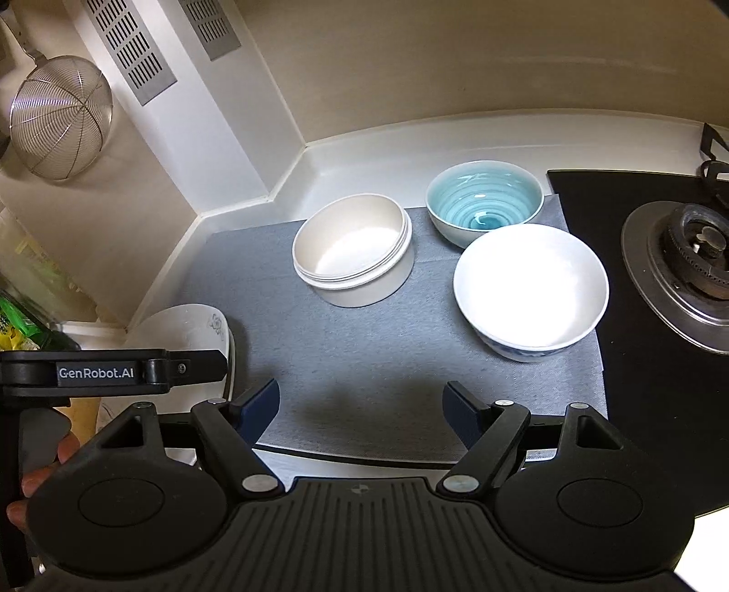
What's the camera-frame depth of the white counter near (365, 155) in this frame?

51.0 cm

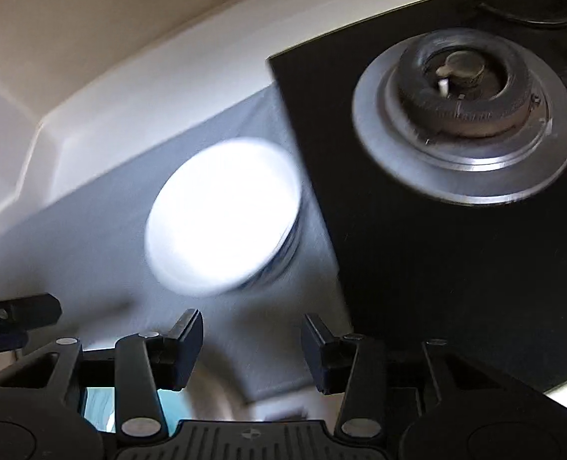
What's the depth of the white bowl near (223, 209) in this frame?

28.8 cm

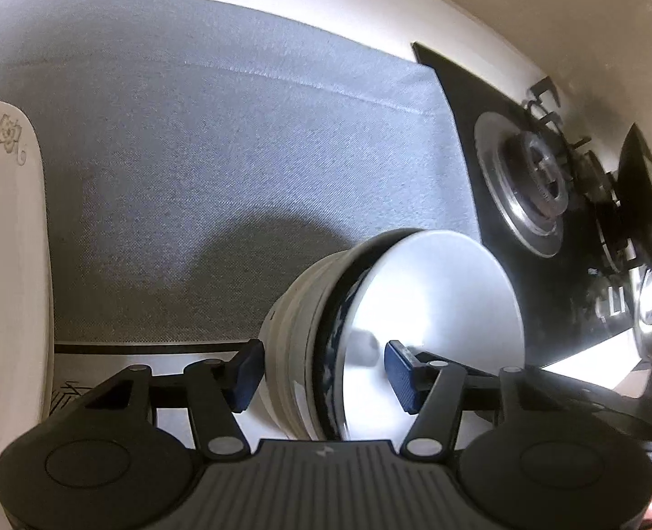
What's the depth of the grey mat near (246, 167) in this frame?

21.8 cm

